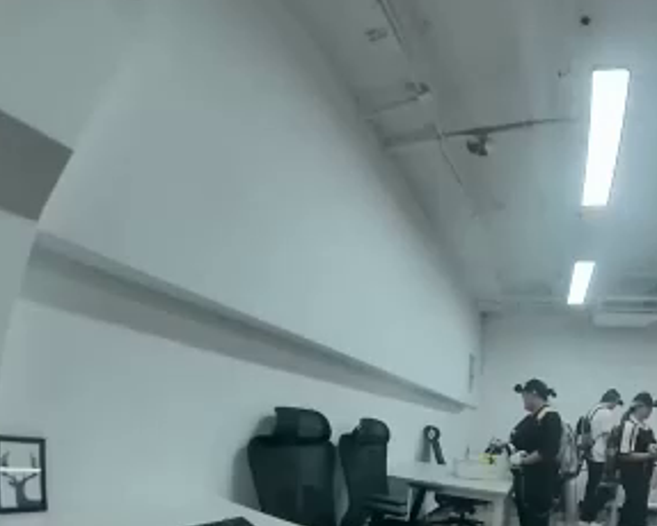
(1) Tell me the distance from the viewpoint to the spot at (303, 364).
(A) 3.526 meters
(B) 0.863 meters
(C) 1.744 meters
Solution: C
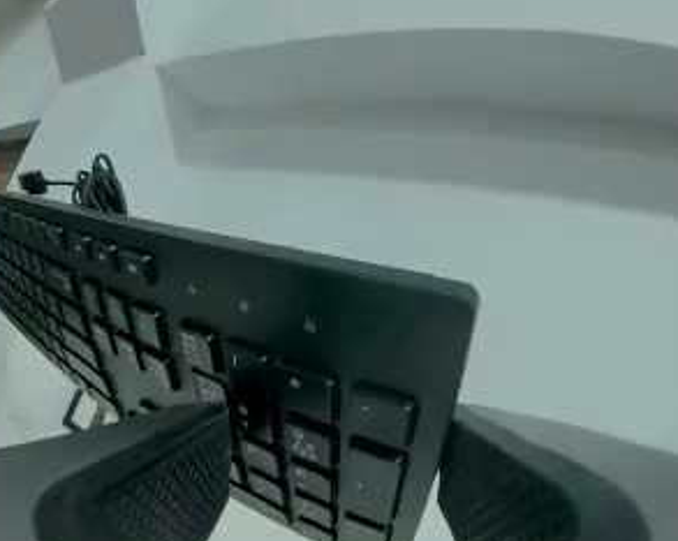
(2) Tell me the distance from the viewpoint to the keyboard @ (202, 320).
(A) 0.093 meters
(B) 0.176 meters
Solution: A
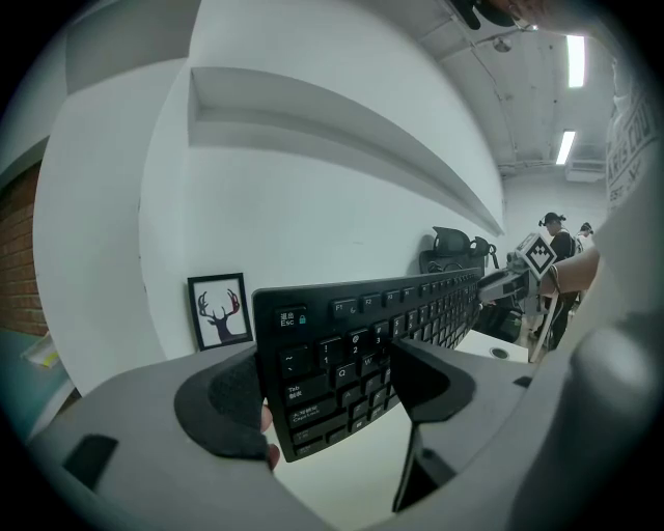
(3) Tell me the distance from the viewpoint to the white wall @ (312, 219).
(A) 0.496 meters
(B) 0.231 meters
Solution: A
